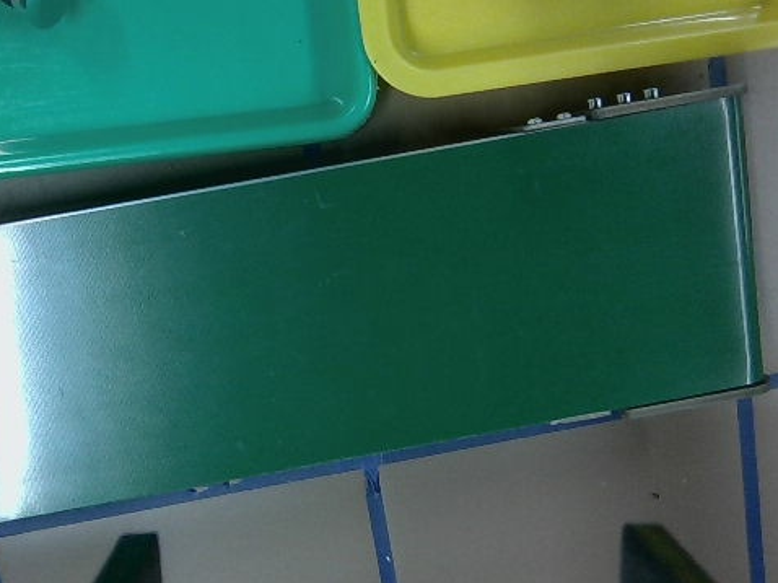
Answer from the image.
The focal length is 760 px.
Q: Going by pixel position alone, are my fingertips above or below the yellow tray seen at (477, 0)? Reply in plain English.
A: In the photo, the fingertips are below the yellow tray seen at (477, 0).
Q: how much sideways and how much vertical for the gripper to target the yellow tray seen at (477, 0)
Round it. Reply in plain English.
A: Roughly 7 cm right and 18 cm up.
